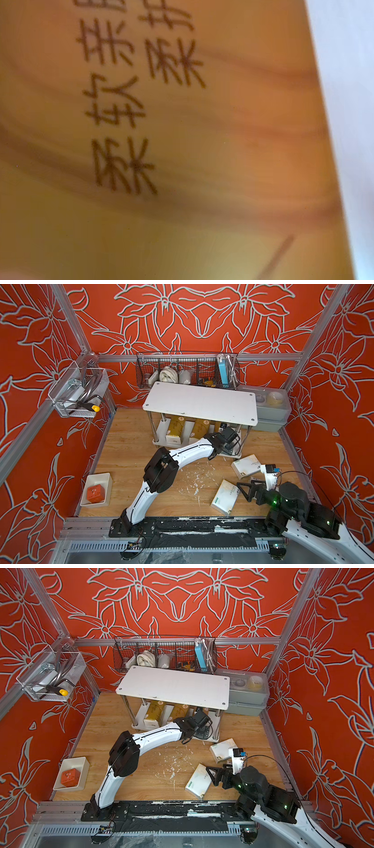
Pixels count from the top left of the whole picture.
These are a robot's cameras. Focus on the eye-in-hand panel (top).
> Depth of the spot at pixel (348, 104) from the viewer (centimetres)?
14.1 cm
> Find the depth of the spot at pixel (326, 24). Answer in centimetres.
14.6 cm
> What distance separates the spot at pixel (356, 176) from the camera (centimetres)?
13.6 cm
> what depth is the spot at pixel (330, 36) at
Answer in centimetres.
14.5 cm
